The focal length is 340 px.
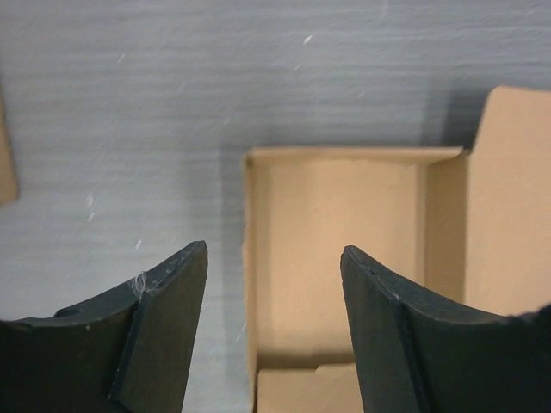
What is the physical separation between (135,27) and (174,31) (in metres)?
0.038

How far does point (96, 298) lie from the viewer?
3.43 inches

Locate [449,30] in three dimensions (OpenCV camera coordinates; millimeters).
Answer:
(173, -177, 332)

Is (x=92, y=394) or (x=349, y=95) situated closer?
(x=92, y=394)

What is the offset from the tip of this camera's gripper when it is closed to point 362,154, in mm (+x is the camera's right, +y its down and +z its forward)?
(81, -65, 155)

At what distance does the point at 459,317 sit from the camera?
0.069 meters

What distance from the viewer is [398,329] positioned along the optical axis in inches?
3.15

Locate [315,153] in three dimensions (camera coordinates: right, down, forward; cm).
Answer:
(3.4, -4.7, 29.4)

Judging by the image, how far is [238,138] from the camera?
1.111 ft

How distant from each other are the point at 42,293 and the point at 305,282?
0.900 ft

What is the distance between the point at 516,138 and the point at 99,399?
1.148ft

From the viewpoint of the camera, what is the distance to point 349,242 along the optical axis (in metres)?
0.348

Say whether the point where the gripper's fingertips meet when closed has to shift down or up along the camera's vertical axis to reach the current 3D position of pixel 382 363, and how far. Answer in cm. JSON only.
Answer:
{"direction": "down", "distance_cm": 2.6}

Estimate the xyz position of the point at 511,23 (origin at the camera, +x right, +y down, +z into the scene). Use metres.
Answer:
(0.235, -0.184, 0.333)

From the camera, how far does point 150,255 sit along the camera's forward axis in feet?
1.139

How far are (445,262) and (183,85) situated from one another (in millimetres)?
307

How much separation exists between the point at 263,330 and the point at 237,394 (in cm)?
7.8

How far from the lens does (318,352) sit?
357mm

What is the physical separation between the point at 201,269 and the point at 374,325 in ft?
0.240

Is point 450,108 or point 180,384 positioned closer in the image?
point 180,384

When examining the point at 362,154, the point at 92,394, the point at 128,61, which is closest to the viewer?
the point at 92,394

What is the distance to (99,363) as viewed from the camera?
0.061 meters

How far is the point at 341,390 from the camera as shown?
32.1cm

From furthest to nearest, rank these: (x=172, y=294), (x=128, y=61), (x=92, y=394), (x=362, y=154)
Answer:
(x=128, y=61) > (x=362, y=154) > (x=172, y=294) > (x=92, y=394)

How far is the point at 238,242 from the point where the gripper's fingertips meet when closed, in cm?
20.2

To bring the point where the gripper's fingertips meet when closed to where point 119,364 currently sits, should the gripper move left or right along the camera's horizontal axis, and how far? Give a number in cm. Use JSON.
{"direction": "left", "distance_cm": 3.0}

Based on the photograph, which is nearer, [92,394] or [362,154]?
[92,394]
